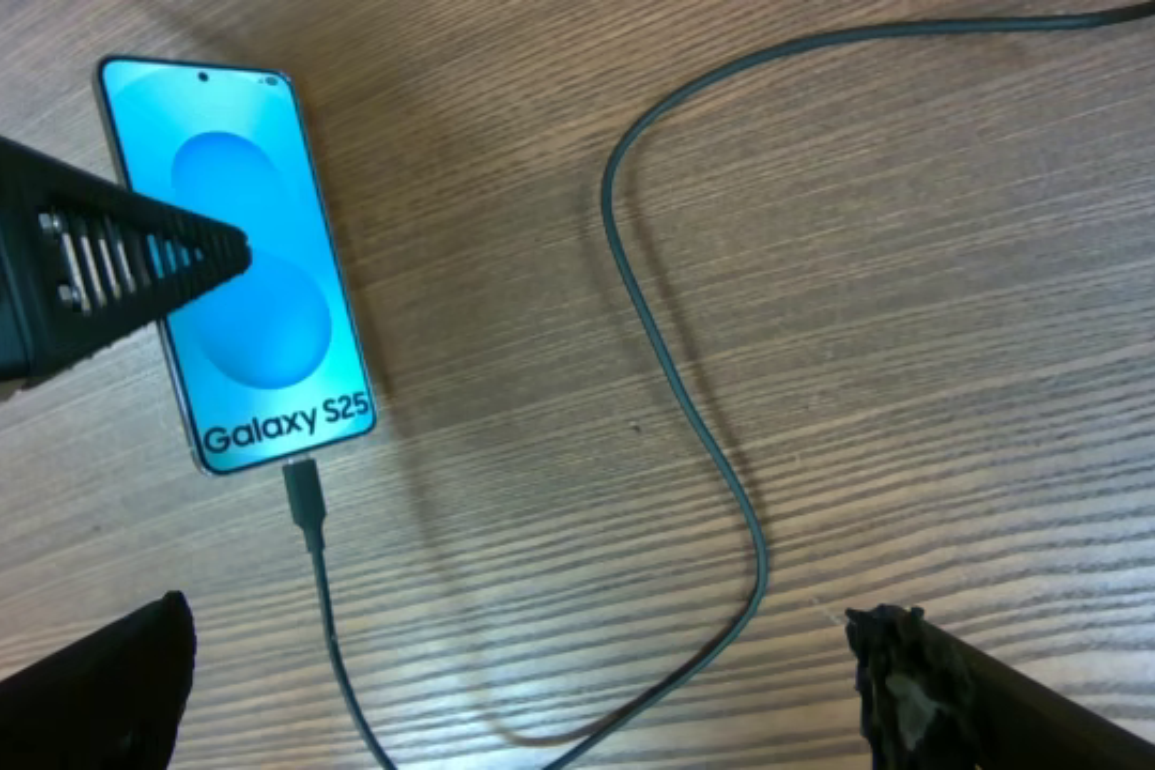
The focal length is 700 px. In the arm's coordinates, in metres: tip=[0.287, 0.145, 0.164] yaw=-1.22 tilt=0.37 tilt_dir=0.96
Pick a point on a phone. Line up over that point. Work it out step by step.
Phone: at (204, 118)
Going straight down, the gripper lands at: (630, 416)
Gap right in the image ≈ -0.154 m
Gap up in the image ≈ 0.109 m
Image right, in the arm's axes = (cos(yaw), sin(yaw)) = (cos(-1.22), sin(-1.22)) = (0.344, -0.939)
Image up, in the arm's axes = (-sin(yaw), cos(yaw)) = (0.939, 0.344)
Move = gap right × image right + gap up × image up = -0.154 × (0.344, -0.939) + 0.109 × (0.939, 0.344) = (0.049, 0.182) m
Goal = tip + move = (0.287, 0.145) + (0.049, 0.182) = (0.336, 0.327) m
Distance to move = √(0.049² + 0.182²) = 0.188 m
Lined up to begin with (within 0.02 m)? 0.188 ≥ 0.02, so no
